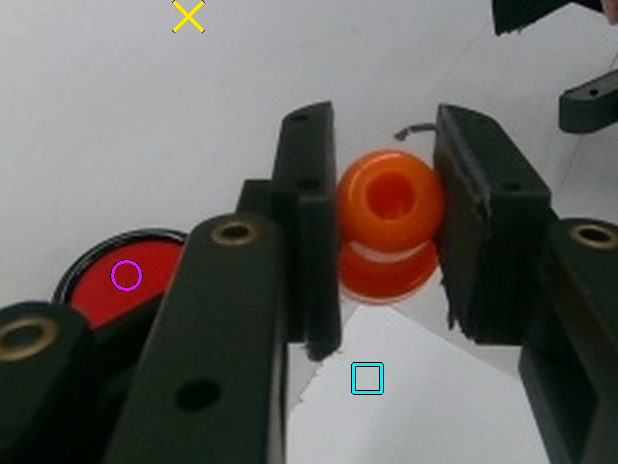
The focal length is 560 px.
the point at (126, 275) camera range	0.221 m
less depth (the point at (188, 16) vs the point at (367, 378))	The point at (367, 378)
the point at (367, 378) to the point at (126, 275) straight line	0.102 m
